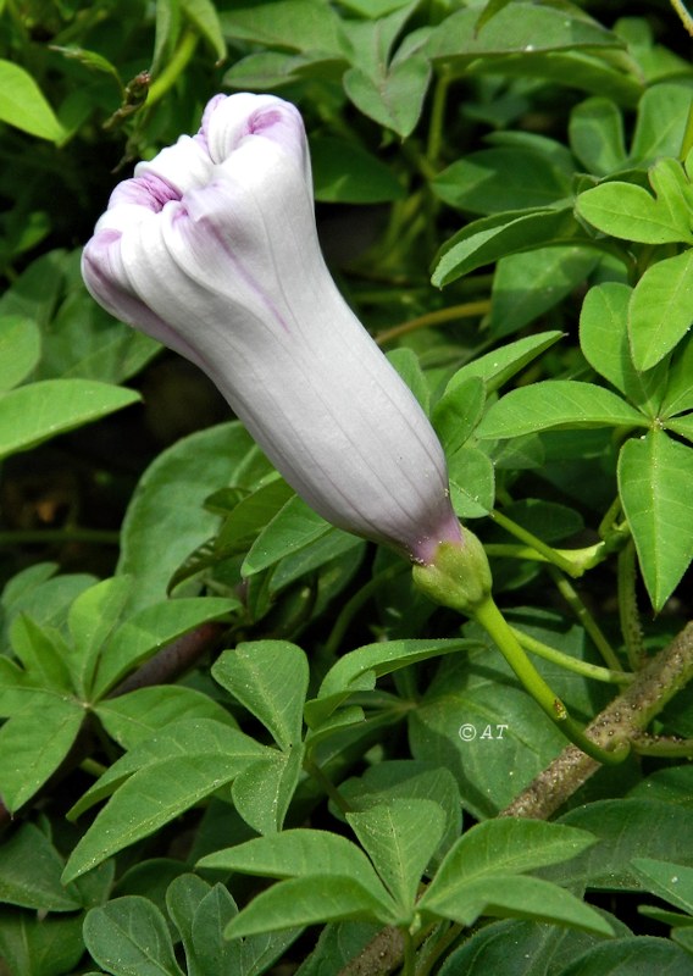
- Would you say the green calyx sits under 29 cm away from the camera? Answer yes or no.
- Yes.
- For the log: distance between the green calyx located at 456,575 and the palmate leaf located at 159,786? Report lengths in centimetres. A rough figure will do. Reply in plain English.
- The palmate leaf located at 159,786 lies at a distance from the green calyx located at 456,575 of about 4 cm.
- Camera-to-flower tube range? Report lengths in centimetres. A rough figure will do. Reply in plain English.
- The image puts the flower tube at a depth of 19 cm.
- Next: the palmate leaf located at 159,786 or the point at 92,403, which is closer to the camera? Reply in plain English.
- Measured from the camera, the closer of the palmate leaf located at 159,786 and the point at 92,403 is the palmate leaf located at 159,786.
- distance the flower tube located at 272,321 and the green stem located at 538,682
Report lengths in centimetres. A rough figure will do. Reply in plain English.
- In the real scene, the flower tube located at 272,321 and the green stem located at 538,682 are separated by 5 cm, point to point.
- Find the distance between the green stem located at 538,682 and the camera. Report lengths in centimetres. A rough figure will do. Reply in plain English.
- From the lens, the green stem located at 538,682 is about 20 cm away.
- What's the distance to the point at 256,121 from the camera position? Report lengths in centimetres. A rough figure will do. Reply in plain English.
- Looking through the camera, the point at 256,121 is about 19 cm away.
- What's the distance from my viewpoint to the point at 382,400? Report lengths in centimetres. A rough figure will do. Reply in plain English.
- The point at 382,400 has a depth from the camera of 19 cm.
